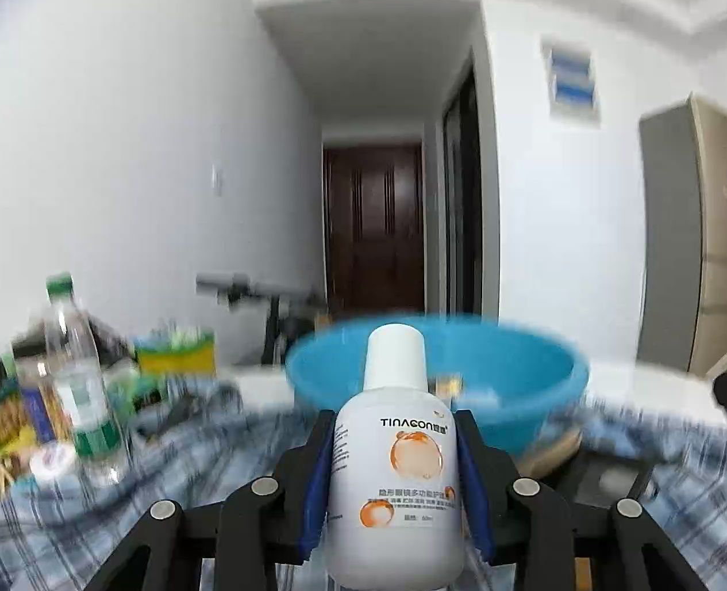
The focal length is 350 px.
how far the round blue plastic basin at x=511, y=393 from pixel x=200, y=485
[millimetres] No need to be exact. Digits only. 402
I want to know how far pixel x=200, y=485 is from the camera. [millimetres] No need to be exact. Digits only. 284
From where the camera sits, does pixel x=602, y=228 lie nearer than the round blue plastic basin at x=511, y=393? no
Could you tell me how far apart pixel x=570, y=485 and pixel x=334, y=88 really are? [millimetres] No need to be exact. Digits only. 3567
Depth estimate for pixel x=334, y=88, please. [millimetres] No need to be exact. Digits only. 3013
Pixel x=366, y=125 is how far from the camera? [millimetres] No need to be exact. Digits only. 4112
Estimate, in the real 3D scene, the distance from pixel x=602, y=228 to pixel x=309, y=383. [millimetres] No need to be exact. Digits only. 1853
